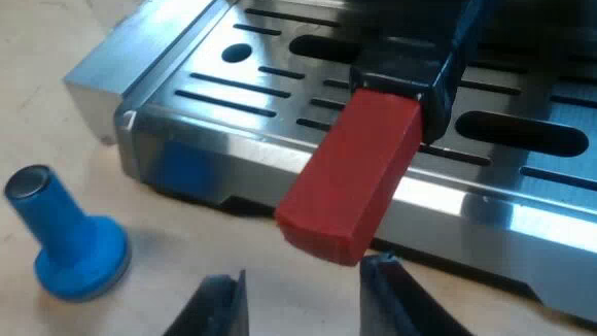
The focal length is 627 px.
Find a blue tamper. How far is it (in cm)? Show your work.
Location: (64, 236)
Opposite edges: (4, 194), (115, 283)
Size in pixels = √((115 − 4)² + (283 − 194)²) = 142 px
Real size ≈ 7.4 cm
Distance = focal length × real size / size in pixels = 627 × 7.4 / 142 = 32.7 cm
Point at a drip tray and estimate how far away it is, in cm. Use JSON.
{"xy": [260, 85], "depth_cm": 34.2}
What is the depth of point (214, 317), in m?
0.094
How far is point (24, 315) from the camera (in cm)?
34.0
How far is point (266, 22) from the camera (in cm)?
38.3
